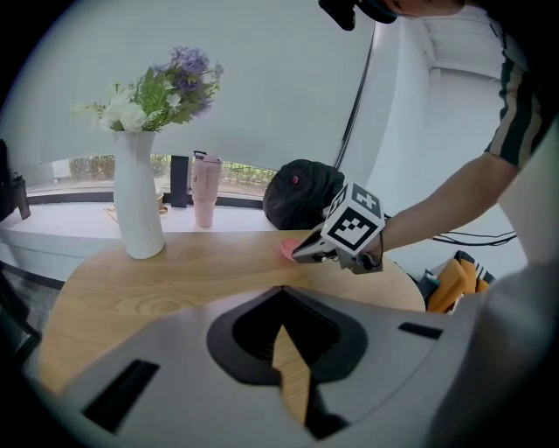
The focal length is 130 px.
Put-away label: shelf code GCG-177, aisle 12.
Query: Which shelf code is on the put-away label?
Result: The shelf code is GCG-177.
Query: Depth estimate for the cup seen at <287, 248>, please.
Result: About 344 millimetres
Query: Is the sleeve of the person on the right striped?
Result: Yes, it's striped.
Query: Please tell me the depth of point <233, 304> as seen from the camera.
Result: About 73 millimetres
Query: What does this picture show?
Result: A person reaches over a wooden table with a hand-held device covered in black-and-white markers, near a white vase of flowers, a pink tumbler and a black bag.
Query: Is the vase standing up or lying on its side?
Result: The vase is standing upright.
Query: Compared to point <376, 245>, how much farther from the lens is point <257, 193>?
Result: About 595 millimetres
